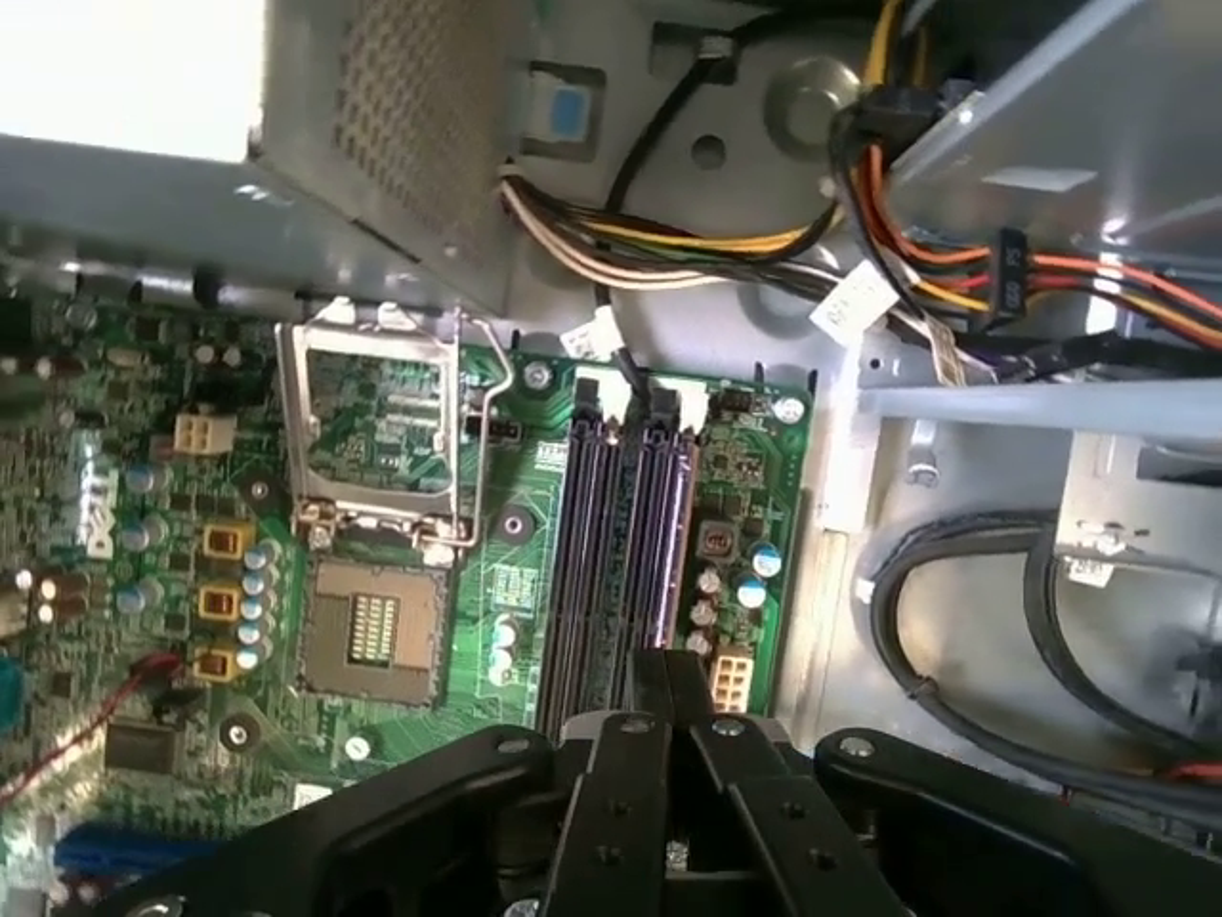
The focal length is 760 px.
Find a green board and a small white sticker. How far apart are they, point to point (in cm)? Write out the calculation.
Green board: at (138, 363), depth ≈ 21.5 cm
Small white sticker: at (863, 297), depth ≈ 18.7 cm
Offset across the image ≈ 19.9 cm
Depth offset = 21.5 − 18.7 = 2.8 cm
Total distance = √(offset across the image² + depth offset²) = √(19.9² + 2.8²) = 20.1 cm
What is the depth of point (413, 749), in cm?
22.6
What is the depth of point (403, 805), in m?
0.09
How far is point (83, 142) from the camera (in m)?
0.07
